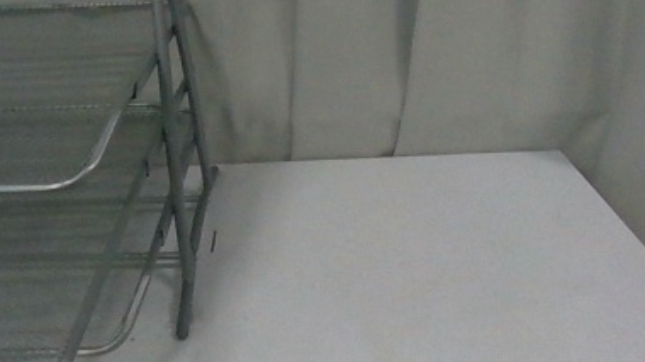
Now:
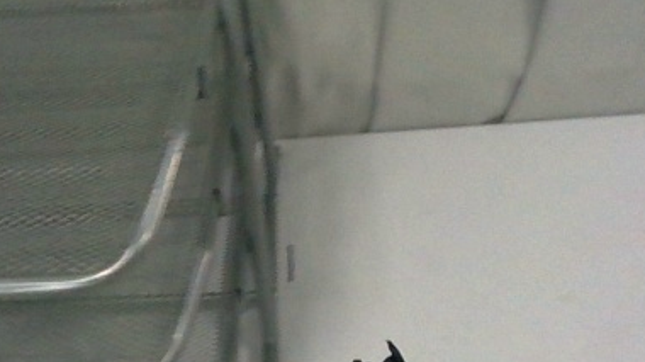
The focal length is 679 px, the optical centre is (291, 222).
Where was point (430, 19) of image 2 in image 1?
[326, 75]
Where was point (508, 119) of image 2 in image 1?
[394, 154]
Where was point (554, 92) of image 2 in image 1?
[425, 132]
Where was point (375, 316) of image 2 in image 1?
[267, 275]
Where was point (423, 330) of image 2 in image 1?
[297, 282]
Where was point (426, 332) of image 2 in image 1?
[300, 283]
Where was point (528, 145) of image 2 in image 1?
[405, 171]
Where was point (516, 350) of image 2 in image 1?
[359, 294]
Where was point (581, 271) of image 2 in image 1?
[419, 249]
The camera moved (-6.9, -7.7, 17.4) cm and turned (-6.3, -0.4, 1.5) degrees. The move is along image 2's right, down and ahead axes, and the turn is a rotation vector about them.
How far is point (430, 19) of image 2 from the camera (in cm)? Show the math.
In image 1: (326, 75)
Lens distortion: small
Corrected for the turn = (326, 75) rotated by (6.3, 0.4, -1.5) degrees = (327, -6)
Disparity in x = 327 - 430 = -103 px
Pixels from centre = 327 - 291 = 36 px
Depth = (focal length * move right - pixels from centre * move ahead) / disparity = (679 * (-6.9) - 36 * 17.4) / (-103) = (-4685.1 - 626.4) / (-103) = -5311.5 / (-103) = 51.6 cm
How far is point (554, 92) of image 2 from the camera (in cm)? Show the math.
In image 1: (425, 132)
Lens distortion: small
Corrected for the turn = (425, 132) rotated by (6.3, 0.4, -1.5) degrees = (429, 51)
Disparity in x = 429 - 554 = -125 px
Pixels from centre = 429 - 291 = 138 px
Depth = (focal length * move right - pixels from centre * move ahead) / disparity = (679 * (-6.9) - 138 * 17.4) / (-125) = (-4685.1 - 2401.2) / (-125) = -7086.3 / (-125) = 56.7 cm
